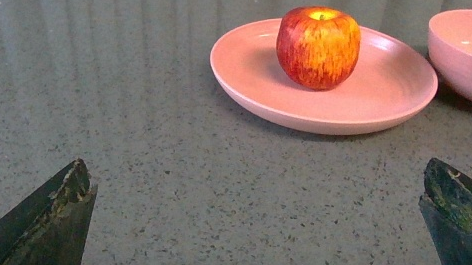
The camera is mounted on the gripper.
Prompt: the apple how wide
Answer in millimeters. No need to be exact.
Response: 68 millimeters.

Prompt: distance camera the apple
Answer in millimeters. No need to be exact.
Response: 318 millimeters.

